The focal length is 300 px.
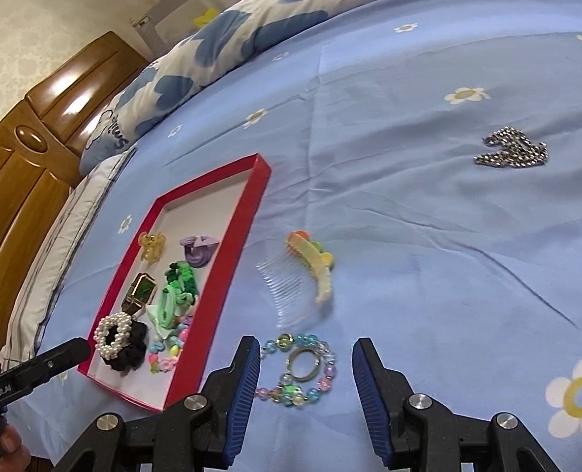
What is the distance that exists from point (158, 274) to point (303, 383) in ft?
0.838

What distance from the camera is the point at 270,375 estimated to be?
18.9cm

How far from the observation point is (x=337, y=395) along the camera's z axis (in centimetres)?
15.8

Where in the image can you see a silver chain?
(512, 153)

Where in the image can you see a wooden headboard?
[0,185]

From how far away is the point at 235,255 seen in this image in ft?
0.912

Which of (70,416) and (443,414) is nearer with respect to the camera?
(443,414)

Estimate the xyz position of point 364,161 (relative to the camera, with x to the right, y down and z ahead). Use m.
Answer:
(0.069, -0.071, 0.277)

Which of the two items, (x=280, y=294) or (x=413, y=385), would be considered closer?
(x=413, y=385)

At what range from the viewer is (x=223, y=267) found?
0.262 metres

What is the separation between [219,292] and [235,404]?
0.181 metres

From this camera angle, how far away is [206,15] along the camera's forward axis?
129.7 centimetres

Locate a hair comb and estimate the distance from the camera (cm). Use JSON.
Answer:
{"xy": [303, 273], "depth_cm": 23.2}

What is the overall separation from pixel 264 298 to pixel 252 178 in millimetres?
139

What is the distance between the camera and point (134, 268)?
15.40 inches

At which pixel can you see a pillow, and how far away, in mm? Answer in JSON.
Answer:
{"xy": [64, 244], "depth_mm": 658}

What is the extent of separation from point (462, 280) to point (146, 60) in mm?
1993

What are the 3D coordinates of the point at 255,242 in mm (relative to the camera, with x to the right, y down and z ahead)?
(-34, 6, 287)

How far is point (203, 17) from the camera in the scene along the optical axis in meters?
1.310

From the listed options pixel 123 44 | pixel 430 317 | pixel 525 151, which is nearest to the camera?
pixel 430 317

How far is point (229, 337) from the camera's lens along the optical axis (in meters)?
0.230

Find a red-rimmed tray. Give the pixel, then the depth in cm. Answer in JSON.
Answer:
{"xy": [230, 249], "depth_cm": 27.5}

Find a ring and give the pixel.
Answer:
(297,369)
